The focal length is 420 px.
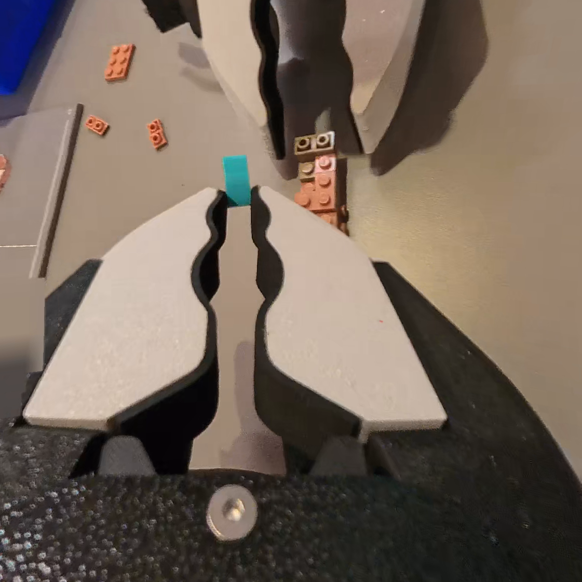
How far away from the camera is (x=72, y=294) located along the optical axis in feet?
0.27

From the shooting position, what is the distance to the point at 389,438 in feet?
0.22

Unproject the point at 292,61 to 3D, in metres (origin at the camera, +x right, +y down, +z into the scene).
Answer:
(-0.001, -0.117, 0.194)

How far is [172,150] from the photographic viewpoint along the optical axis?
20.8 cm

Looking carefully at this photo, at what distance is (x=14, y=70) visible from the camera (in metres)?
0.25

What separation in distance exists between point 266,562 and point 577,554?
0.04m

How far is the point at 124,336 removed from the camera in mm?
75

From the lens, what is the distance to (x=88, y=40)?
245mm

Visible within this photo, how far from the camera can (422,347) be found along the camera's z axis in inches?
3.17

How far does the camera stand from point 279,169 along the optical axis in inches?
7.36

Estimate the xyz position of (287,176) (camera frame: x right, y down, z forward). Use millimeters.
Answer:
(-3, -55, 185)

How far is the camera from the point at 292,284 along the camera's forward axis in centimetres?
9.0

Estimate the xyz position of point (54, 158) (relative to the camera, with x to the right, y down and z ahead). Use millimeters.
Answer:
(-147, -84, 230)
